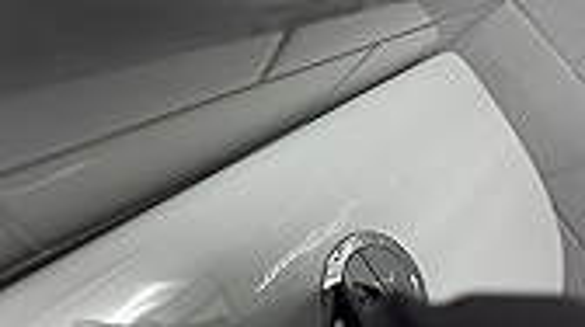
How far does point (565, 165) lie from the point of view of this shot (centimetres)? That's 28.0 cm.
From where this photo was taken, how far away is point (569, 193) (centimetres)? Depth: 28.0 cm.
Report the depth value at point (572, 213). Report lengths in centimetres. Point (572, 213) sits about 28.5 cm away.
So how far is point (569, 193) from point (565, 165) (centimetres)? Best guess: 2.5 cm.
